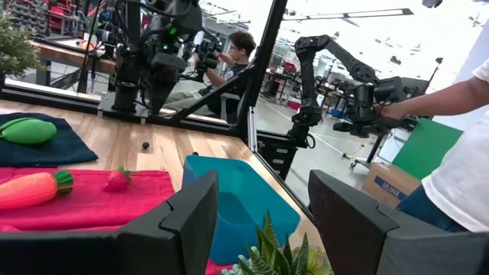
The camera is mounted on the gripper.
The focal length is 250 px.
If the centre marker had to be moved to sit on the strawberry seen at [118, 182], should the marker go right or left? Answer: Left
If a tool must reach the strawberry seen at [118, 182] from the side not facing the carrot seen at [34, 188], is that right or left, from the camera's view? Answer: Right
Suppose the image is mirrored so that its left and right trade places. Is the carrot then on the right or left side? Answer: Right
